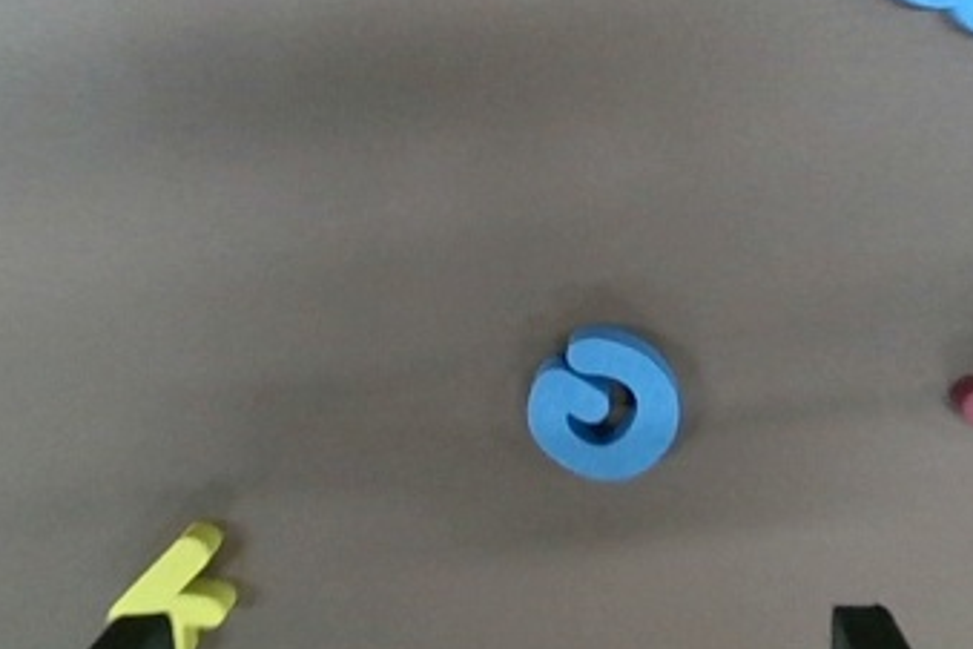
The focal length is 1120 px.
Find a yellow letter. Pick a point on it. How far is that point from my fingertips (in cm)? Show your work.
Where the fingertips would meet: at (507, 627), depth ≈ 16.4 cm
Yellow letter: at (182, 578), depth ≈ 25.6 cm
Ahead = object depth - fingertip depth = 25.6 - 16.4 = 9.2 cm
Right of the fingertips ≈ -8.2 cm
Down from the fingertips ≈ 2.3 cm
Total distance = sqrt(ahead^2 + right^2 + down^2) = sqrt(9.2^2 + (-8.2)^2 + 2.3^2) = 12.5 cm
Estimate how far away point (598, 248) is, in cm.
23.7
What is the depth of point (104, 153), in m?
0.241
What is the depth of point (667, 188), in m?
0.233
